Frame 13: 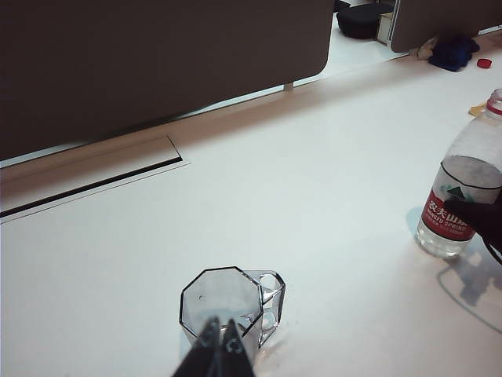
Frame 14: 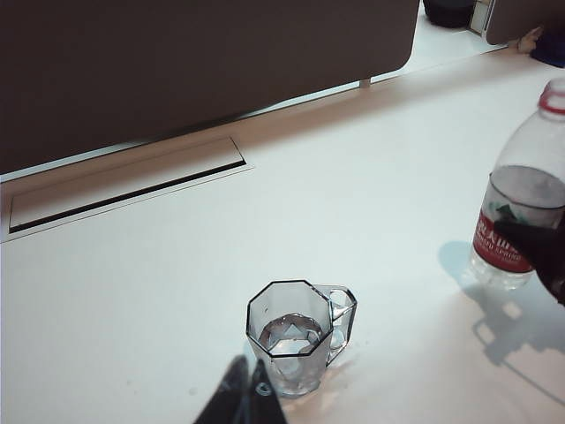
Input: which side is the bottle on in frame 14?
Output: right
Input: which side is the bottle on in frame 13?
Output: right
